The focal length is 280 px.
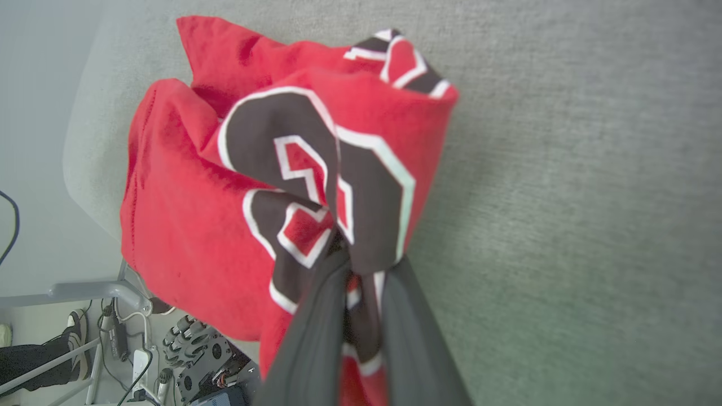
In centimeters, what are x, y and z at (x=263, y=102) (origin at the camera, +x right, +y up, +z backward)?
(-3.1, 3.2, -8.9)

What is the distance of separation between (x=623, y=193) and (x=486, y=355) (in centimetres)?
7.4

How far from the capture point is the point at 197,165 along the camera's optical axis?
128mm

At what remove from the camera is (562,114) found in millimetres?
94

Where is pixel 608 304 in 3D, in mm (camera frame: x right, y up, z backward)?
(80, -34, -85)

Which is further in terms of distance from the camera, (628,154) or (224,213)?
(224,213)

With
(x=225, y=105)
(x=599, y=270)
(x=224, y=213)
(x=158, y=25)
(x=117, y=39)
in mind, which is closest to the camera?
(x=599, y=270)

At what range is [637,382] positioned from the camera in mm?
81

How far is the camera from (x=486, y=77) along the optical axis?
0.11 metres

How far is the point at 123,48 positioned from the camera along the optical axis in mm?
304

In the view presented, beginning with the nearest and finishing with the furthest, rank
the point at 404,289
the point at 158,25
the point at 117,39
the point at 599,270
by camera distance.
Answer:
1. the point at 404,289
2. the point at 599,270
3. the point at 158,25
4. the point at 117,39

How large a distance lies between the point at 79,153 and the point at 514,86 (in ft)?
1.56

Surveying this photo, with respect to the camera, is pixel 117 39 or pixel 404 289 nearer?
pixel 404 289

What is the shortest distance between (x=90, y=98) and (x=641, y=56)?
0.52 meters

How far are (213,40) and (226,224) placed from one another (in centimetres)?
10.9

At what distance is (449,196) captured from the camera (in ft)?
0.36

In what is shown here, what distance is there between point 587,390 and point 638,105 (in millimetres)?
95

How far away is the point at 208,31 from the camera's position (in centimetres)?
15.5

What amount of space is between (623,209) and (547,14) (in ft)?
0.25

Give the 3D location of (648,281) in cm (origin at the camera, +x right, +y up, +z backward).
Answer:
(8.9, -2.5, -8.1)

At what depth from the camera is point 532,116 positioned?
0.10 meters

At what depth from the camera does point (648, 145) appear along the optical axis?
82 mm
